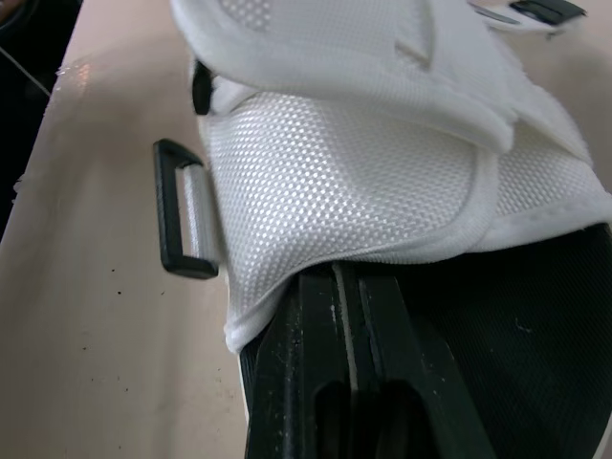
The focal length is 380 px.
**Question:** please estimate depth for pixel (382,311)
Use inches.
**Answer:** 2.7 inches

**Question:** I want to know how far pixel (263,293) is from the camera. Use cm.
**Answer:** 8.2 centimetres

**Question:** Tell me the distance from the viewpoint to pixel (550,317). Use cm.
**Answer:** 8.8 centimetres

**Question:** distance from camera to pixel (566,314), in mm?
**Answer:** 88 millimetres

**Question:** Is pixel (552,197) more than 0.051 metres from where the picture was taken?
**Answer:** yes

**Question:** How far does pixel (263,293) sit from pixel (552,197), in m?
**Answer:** 0.068 metres

